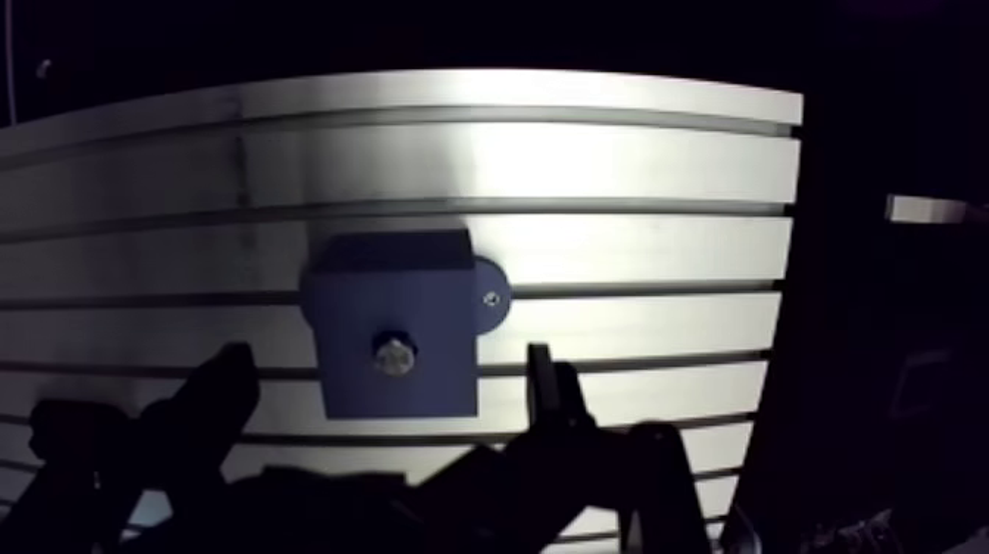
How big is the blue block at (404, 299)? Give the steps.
Actual size ≈ 9.4 cm
Opposite edges: (402, 232), (410, 417)
Size in pixels = sqrt((410 - 402)^2 + (417 - 232)^2) = 185 px
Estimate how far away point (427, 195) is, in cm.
29.8
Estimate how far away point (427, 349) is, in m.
0.253
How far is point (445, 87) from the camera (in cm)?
27.9
